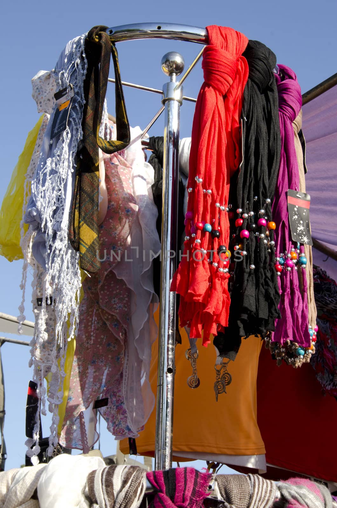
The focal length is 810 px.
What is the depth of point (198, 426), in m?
2.602
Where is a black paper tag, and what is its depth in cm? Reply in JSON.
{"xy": [299, 217], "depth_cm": 210.5}
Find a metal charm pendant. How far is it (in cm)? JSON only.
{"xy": [221, 378], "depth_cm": 232.0}
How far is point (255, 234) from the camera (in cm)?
202.4
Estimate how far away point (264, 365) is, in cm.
285.7
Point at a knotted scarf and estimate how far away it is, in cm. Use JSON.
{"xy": [211, 185], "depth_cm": 203.1}
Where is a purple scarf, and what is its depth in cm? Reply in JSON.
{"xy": [280, 215], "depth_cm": 208.4}
